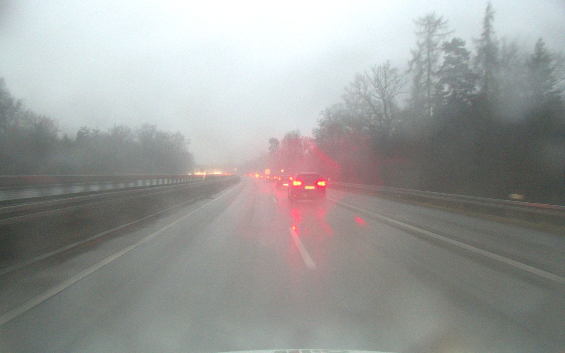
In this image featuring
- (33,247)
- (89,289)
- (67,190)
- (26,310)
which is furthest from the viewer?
(67,190)

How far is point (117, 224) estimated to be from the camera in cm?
1239

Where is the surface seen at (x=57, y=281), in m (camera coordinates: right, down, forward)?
(-3.23, 1.45, 6.69)

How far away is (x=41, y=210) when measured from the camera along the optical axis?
980cm

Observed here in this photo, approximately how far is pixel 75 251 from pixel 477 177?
2459cm

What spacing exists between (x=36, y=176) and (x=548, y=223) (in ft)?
55.1

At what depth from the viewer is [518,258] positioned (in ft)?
29.5

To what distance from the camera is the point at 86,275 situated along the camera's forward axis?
23.1 feet

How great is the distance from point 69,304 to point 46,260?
9.62ft

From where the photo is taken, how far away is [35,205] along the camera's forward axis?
9425 millimetres

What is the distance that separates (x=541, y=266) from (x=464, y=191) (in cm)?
2396

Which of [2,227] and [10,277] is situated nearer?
[10,277]

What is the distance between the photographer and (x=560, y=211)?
14.2 meters

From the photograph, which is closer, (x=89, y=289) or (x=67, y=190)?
(x=89, y=289)

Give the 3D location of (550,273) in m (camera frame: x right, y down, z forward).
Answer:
(4.31, 1.55, 7.76)

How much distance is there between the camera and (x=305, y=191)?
23458mm

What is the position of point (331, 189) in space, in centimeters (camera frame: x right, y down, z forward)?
(221, 74, 2350)

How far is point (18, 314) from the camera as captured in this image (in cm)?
504

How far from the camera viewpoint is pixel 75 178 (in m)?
11.8

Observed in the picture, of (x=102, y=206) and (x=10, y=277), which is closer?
(x=10, y=277)

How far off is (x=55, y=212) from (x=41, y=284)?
13.0ft

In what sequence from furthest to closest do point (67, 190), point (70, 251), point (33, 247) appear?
point (67, 190) > point (70, 251) > point (33, 247)

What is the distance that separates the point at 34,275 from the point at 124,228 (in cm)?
512
